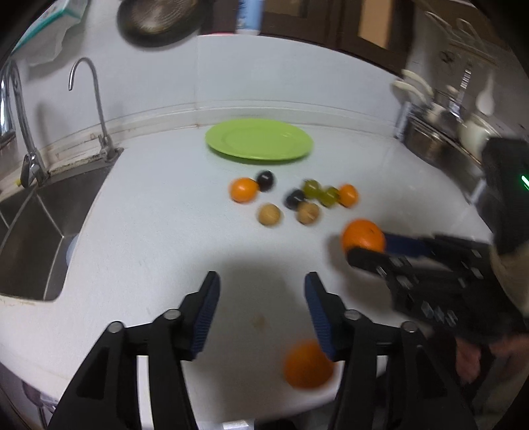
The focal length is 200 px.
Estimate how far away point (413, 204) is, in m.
0.308
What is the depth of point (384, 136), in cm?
60.3
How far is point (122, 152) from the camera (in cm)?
35.6
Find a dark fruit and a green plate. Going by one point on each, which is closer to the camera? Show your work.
Dark fruit: at (265, 179), depth ≈ 26.8 cm
Green plate: at (252, 138), depth ≈ 40.1 cm
Depths: 26.8 < 40.1
Closer: dark fruit
